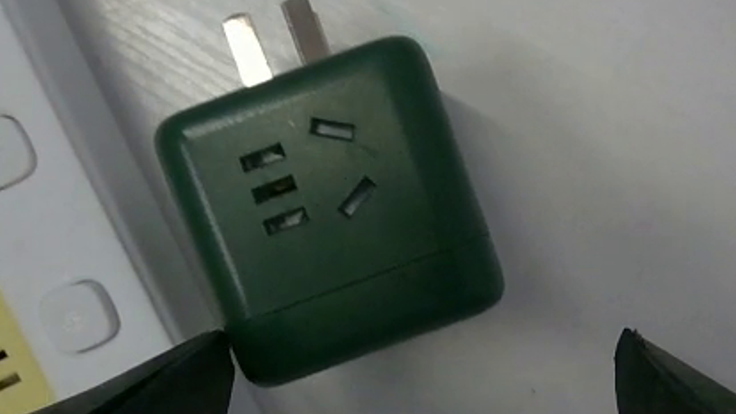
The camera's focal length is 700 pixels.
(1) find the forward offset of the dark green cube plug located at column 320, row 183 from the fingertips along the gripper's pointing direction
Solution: 1.5 centimetres
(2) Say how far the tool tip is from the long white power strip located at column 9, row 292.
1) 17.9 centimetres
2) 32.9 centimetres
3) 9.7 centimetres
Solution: 3
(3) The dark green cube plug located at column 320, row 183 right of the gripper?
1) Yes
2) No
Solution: 2
